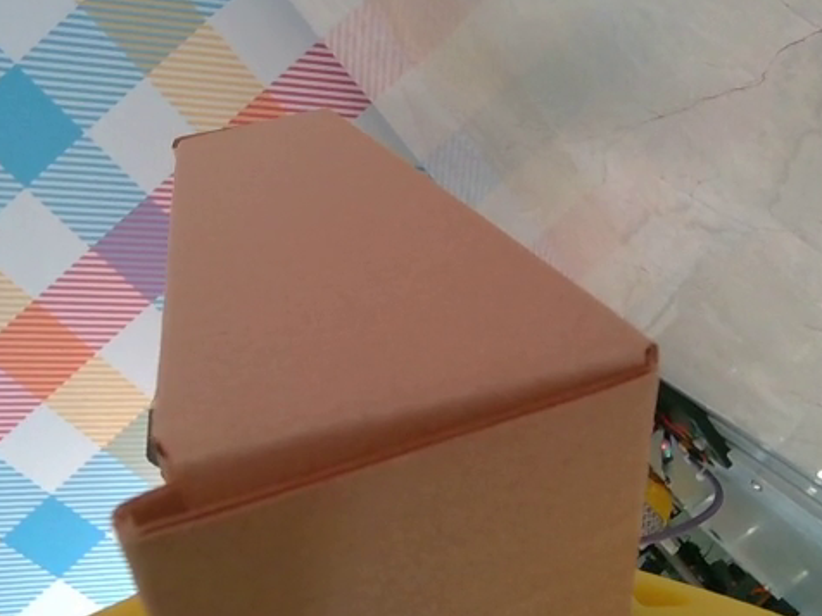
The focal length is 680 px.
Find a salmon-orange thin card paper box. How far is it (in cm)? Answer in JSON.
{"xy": [382, 551], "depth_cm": 5.2}
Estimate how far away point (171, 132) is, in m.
0.73
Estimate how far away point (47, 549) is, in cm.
83.5
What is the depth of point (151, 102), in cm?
71.6
